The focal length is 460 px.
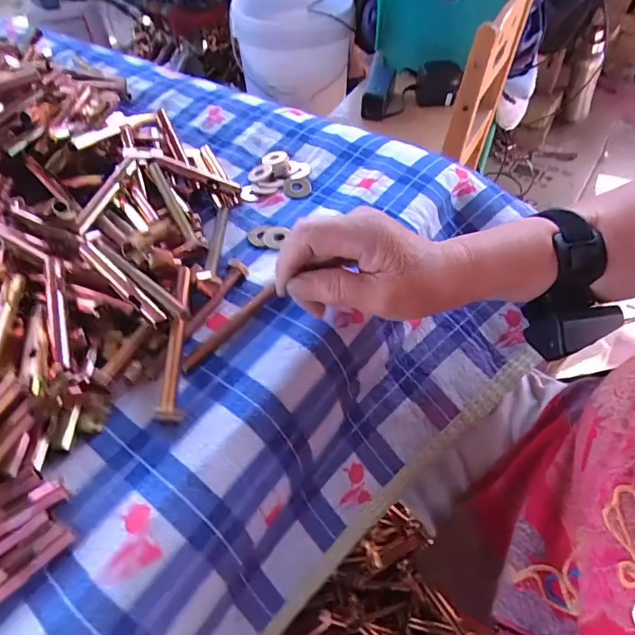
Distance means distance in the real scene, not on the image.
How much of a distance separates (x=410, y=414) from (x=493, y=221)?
0.633 feet

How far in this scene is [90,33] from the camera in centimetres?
147.7

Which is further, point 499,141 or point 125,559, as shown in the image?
point 499,141

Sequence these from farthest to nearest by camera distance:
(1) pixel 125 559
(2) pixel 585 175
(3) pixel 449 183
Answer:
(2) pixel 585 175
(3) pixel 449 183
(1) pixel 125 559

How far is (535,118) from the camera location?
1264 mm

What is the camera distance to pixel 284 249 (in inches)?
10.35

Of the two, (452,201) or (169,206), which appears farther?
(452,201)

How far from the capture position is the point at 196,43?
1.49 meters

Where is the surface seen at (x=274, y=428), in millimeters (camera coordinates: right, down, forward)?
(-26, 67, 276)

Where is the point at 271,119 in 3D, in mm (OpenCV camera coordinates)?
(-48, -205, 472)

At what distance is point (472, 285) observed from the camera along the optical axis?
29.7cm

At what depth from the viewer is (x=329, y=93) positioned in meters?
1.17

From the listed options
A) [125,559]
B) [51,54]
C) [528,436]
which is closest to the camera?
[125,559]

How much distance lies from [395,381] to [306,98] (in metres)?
1.00

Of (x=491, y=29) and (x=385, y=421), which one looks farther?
(x=491, y=29)

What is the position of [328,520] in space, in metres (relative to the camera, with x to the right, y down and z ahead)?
(0.008, 0.149, 0.335)

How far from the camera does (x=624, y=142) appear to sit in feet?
4.40

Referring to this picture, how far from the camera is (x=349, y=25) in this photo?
103.8 cm

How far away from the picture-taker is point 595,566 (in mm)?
188

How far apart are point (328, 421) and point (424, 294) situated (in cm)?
11.1

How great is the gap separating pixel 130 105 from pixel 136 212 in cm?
21.6

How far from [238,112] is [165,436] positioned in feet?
1.17

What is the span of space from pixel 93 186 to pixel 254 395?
0.829 ft
